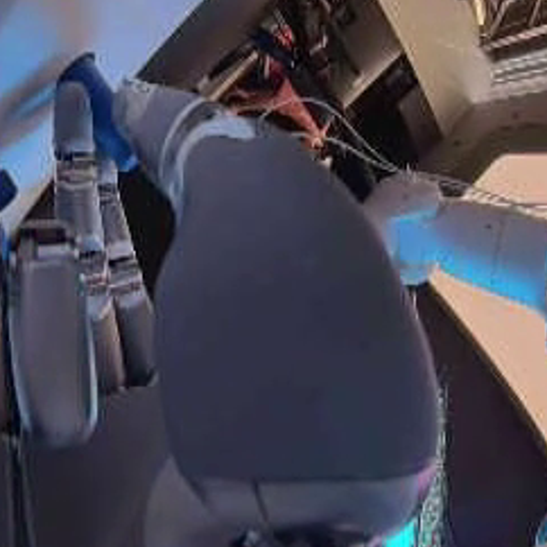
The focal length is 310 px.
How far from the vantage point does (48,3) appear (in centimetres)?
5.8

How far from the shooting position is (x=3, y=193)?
7.8cm

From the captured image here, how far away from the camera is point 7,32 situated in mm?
50

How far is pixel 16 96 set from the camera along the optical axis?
7.4 cm

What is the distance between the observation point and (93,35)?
0.10 metres

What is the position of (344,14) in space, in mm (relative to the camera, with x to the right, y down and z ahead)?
(376, -877, 1155)

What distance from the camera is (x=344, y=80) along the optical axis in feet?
4.14

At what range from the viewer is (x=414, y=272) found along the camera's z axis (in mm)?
437

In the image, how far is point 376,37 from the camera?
119.2 cm

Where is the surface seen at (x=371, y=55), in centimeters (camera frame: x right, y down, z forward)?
(48.3, -73.2, 120.4)

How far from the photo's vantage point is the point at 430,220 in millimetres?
402

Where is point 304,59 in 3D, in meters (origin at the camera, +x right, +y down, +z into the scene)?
(0.069, -0.293, 0.487)
